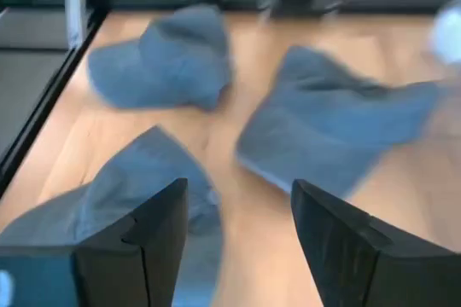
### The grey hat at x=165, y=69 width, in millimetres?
127 millimetres

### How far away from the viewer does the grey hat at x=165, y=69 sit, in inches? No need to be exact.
14 inches

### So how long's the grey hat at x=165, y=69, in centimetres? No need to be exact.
20 centimetres

